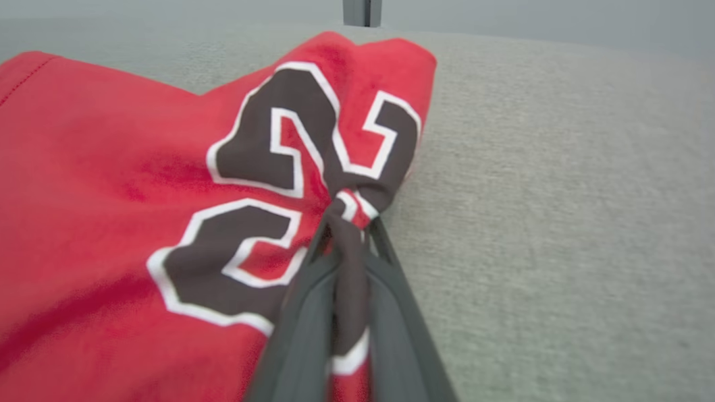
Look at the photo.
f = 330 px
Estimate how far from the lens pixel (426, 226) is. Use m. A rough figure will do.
Depth: 0.12 meters.
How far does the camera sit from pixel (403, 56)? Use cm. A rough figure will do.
Around 11 centimeters.
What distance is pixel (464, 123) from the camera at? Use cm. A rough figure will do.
Its depth is about 17 centimeters.
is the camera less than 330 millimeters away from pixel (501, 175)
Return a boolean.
true
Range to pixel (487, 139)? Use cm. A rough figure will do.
I'd say 16 centimeters.
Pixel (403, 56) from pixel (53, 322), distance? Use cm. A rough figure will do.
It's about 13 centimeters.
